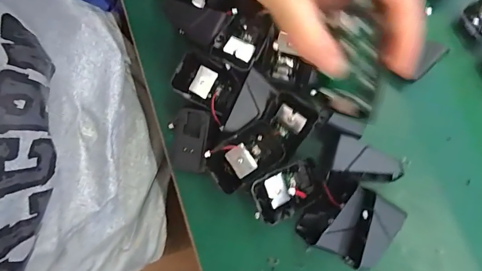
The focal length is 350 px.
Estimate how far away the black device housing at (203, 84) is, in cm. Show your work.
Endpoints: (175, 71), (234, 103)
Real span ≈ 6.8 cm
Apparent span = √((234 - 175)² + (103 - 71)²) = 67 px
Distance = focal length × real span / apparent span = 350 × 6.8 / 67 = 35.5 cm
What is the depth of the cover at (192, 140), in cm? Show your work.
Endpoints: (192, 107), (184, 172)
Real span ≈ 6.3 cm
Apparent span = √((192 - 184)² + (172 - 107)²) = 65 px
Distance = focal length × real span / apparent span = 350 × 6.3 / 65 = 33.9 cm
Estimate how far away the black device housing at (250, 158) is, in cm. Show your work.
Endpoints: (212, 177), (280, 137)
Real span ≈ 7.6 cm
Apparent span = √((280 - 212)² + (177 - 137)²) = 79 px
Distance = focal length × real span / apparent span = 350 × 7.6 / 79 = 33.7 cm
